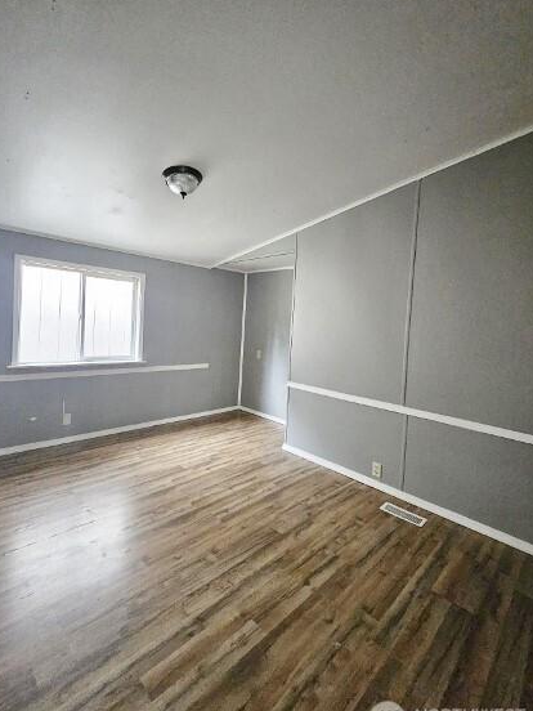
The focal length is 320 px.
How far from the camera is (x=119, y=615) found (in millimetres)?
1596

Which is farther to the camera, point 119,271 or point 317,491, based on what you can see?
point 119,271

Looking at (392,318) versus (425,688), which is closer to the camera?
(425,688)

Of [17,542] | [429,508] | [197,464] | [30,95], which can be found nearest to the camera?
[30,95]

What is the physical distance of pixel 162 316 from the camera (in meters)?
4.42

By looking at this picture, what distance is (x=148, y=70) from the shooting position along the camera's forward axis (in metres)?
1.42

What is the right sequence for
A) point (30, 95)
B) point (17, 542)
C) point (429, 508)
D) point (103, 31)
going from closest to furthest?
point (103, 31) < point (30, 95) < point (17, 542) < point (429, 508)

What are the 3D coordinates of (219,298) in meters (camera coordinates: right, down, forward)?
(-0.79, -0.95, 5.10)

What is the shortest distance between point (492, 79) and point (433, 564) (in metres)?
2.88

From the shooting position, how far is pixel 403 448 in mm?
2891

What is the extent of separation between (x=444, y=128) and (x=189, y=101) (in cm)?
170

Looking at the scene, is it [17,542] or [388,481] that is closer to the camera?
[17,542]

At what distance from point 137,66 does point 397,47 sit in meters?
1.24

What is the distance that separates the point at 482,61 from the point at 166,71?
1597 mm

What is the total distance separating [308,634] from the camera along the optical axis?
1.58 meters

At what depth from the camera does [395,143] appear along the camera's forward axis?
2.24 meters

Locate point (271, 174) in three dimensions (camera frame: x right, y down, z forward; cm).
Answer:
(3, -144, 244)

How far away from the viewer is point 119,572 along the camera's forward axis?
1858mm

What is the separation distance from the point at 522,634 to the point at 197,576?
1.68 m

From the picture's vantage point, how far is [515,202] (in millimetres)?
2302

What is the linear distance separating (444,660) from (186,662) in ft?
3.77

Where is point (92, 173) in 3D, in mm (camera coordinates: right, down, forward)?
(-1279, -1335, 2190)

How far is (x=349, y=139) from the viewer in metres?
2.13
